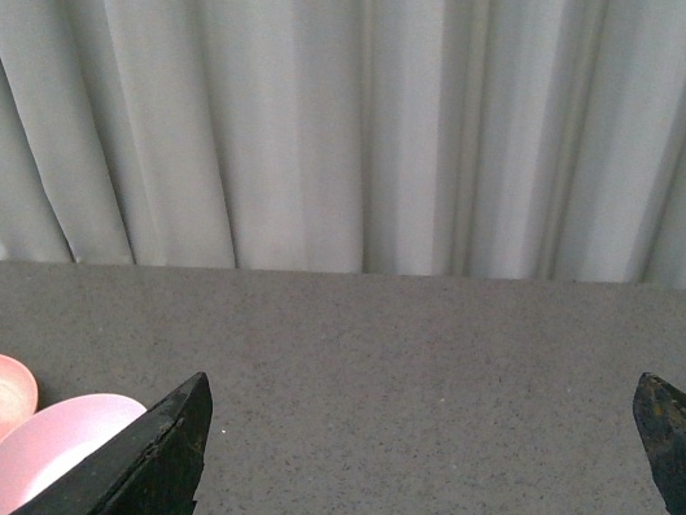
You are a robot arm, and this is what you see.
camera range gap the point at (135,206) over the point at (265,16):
0.148 m
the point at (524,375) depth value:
0.512 m
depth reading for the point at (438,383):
0.507 m
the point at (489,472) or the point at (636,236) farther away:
the point at (636,236)
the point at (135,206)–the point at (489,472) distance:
0.542 m
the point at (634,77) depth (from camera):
0.564 m
